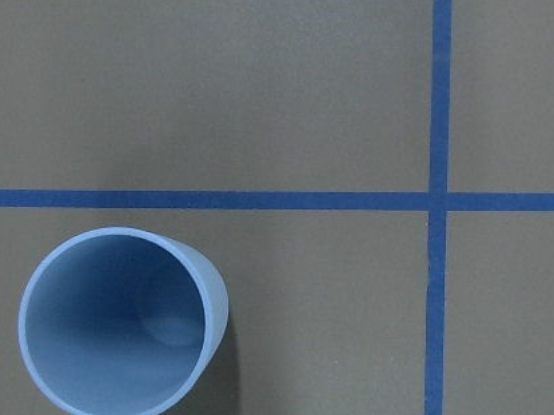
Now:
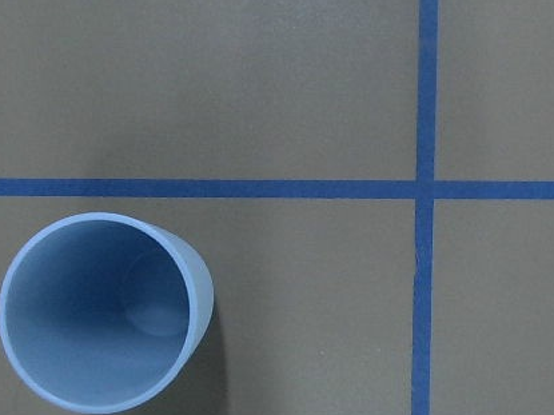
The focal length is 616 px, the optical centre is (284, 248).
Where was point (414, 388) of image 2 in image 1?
[427, 398]
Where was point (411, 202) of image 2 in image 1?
[424, 214]
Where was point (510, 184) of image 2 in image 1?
[522, 196]
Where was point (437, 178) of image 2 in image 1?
[450, 190]
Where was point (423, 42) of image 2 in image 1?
[436, 55]
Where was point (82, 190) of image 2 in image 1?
[98, 201]
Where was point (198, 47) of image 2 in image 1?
[213, 61]
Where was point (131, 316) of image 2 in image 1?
[147, 327]
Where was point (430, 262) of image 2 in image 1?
[443, 273]
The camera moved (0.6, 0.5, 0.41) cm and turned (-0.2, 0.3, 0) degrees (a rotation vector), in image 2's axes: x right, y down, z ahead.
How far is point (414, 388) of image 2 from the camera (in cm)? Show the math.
Match in image 1: (427, 398)
Lens distortion: small
Corrected for the turn = (427, 398) rotated by (0.2, -0.3, 0) degrees = (423, 396)
Disparity in x = 423 - 414 = 9 px, too small to triangulate
Depth by eye ≈ 34.3 cm
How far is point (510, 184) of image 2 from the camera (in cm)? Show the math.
Match in image 1: (522, 196)
Lens distortion: small
Corrected for the turn = (522, 196) rotated by (0.2, -0.3, 0) degrees = (518, 194)
Disparity in y = 194 - 184 = 10 px
Pixels from centre = 194 - 248 = -54 px
Depth = (focal length × move down - pixels from centre × move ahead) / disparity = (616 × 0.5 - (-54) × 0.41) / 10 = (308 - (-22.14)) / 10 = 330.14 / 10 = 33.0 cm
